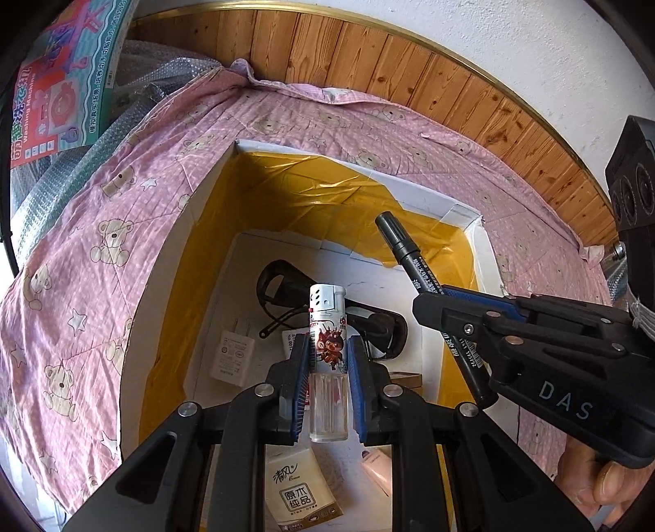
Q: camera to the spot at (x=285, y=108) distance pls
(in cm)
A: 39.8 centimeters
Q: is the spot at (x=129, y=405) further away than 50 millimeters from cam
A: yes
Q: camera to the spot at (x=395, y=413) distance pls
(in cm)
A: 7.2 centimeters
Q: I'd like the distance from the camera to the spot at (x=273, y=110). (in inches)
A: 15.1 inches
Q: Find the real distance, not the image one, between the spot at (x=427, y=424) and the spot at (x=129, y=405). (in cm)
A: 12.8 centimeters
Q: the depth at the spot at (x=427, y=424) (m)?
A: 0.062 meters
